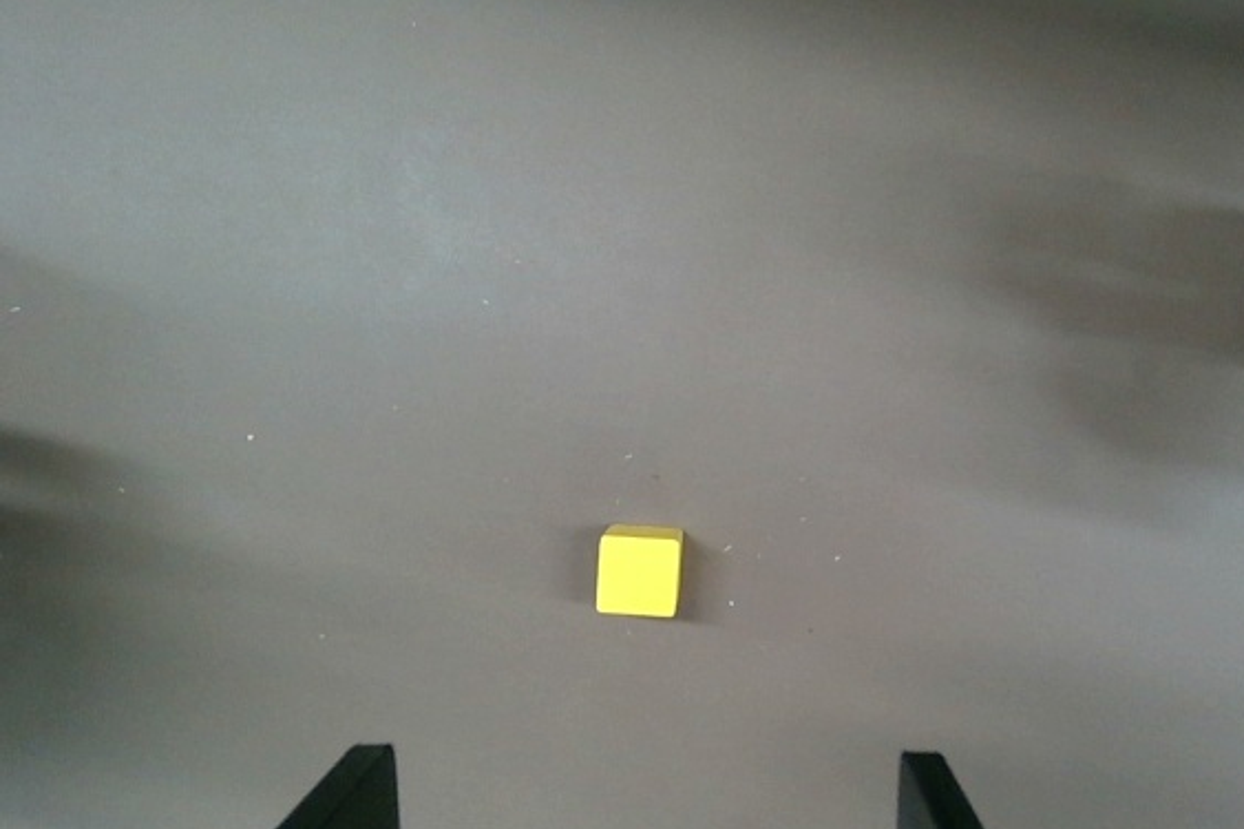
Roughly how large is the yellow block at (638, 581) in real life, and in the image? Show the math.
Real size ≈ 5.5 cm
Edge pixels: (636, 616), (642, 528)
Size in pixels = √((642 - 636)² + (616 - 528)²) = 88 px
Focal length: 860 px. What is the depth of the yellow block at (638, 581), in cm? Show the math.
Distance from the camera = focal length × real size / size in pixels = 860 × 5.5 / 88 = 53.8 cm
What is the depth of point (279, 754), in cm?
60.5
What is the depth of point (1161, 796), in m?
0.58
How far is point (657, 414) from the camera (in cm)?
57.4
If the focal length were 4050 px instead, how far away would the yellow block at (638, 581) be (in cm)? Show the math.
Distance from the camera = focal length × real size / size in pixels = 4050 × 5.5 / 88 = 253.1 cm
